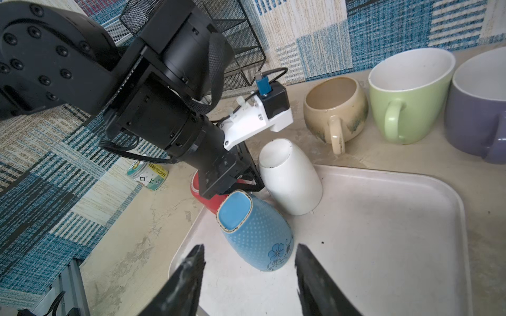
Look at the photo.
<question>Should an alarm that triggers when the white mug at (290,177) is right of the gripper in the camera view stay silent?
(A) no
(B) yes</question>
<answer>A</answer>
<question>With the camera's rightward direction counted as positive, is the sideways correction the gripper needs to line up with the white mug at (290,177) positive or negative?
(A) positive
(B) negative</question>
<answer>A</answer>
